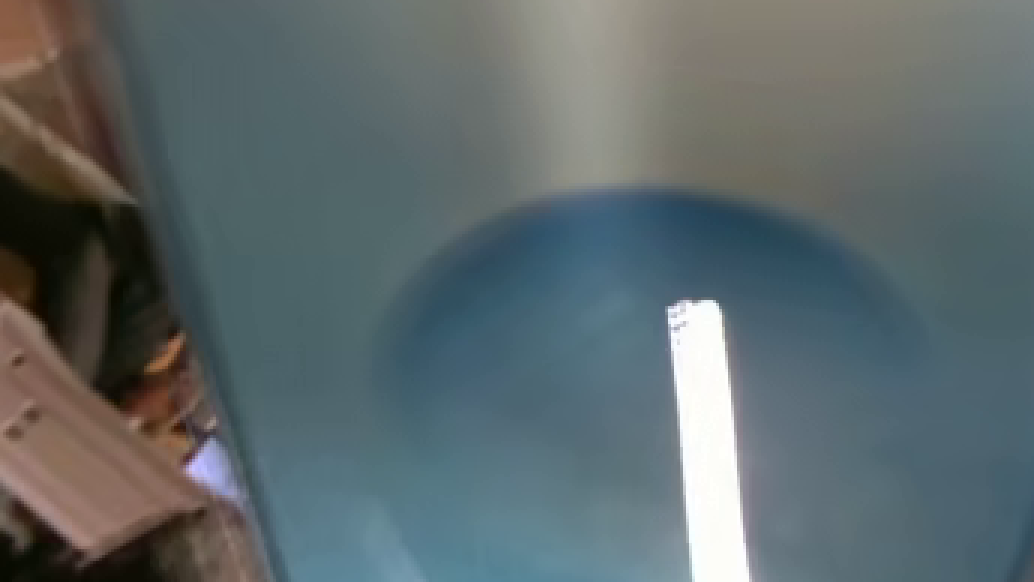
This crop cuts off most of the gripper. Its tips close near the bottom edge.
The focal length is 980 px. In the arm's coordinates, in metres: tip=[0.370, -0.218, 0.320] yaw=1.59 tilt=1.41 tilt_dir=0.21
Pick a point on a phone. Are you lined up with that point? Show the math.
Phone: at (696, 82)
Going straight down, the gripper lands at: (639, 565)
Offset right in the image ≈ 0.039 m
Offset up in the image ≈ 0.015 m
Image right, in the arm's axes = (cos(yaw), sin(yaw)) = (cos(1.59), sin(1.59)) = (-0.019, 1.000)
Image up, in the arm's axes = (-sin(yaw), cos(yaw)) = (-1.000, -0.019)
Move = offset right × image right + offset up × image up = 0.039 × (-0.019, 1.000) + 0.015 × (-1.000, -0.019) = (-0.016, 0.039) m
Target = tip + move = (0.370, -0.218) + (-0.016, 0.039) = (0.354, -0.179) m
Distance to move = √((-0.016)² + 0.039²) = 0.042 m
Lined up (within 0.02 m)? 0.042 ≥ 0.02, so no
